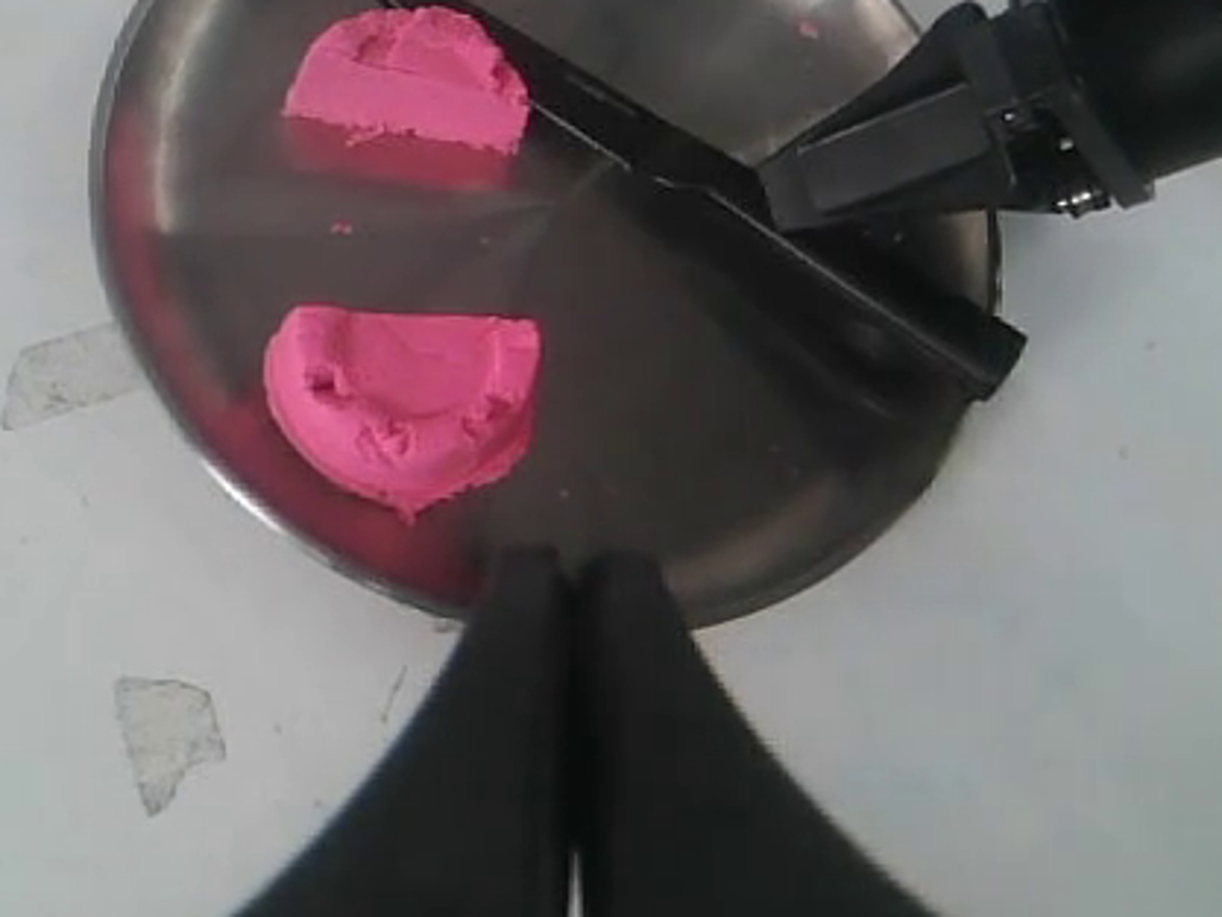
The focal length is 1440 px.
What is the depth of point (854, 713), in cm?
37.6
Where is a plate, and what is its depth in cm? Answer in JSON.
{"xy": [698, 440], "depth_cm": 39.8}
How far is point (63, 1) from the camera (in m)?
0.420
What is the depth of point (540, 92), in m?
0.426
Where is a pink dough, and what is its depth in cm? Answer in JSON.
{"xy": [405, 408], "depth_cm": 35.5}
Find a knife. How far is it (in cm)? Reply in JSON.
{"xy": [836, 279], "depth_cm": 40.9}
